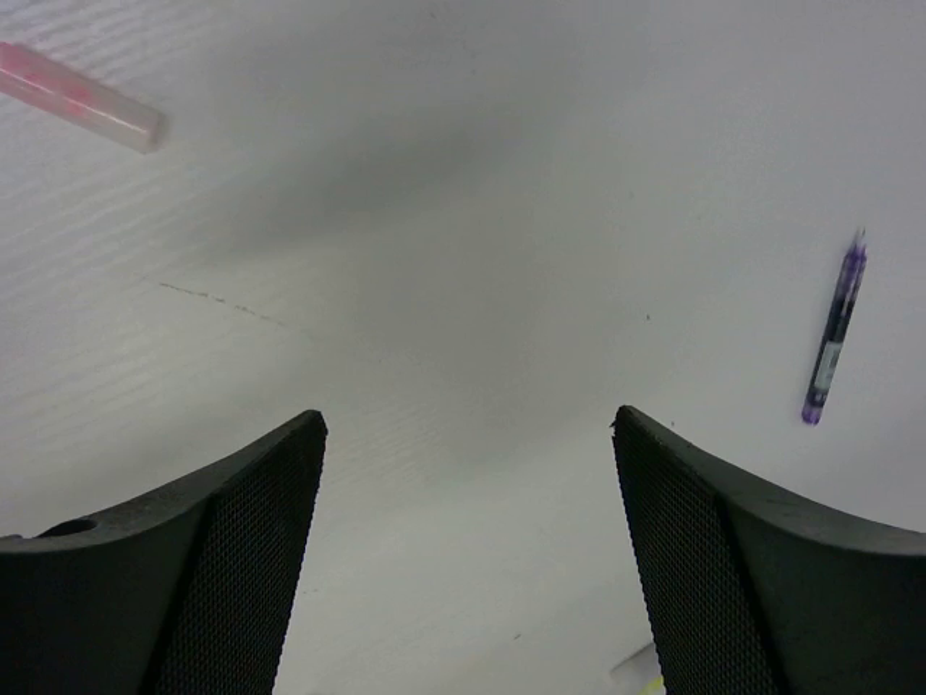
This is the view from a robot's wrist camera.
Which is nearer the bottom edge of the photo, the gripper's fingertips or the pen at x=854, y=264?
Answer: The gripper's fingertips.
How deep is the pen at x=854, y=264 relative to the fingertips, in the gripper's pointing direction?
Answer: Roughly 14.9 centimeters.
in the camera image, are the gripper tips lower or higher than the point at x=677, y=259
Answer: Lower.
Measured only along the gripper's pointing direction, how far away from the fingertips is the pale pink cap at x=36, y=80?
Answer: Roughly 7.6 centimeters.
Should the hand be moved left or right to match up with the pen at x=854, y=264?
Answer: Right.
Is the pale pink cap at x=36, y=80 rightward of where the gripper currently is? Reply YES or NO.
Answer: NO.
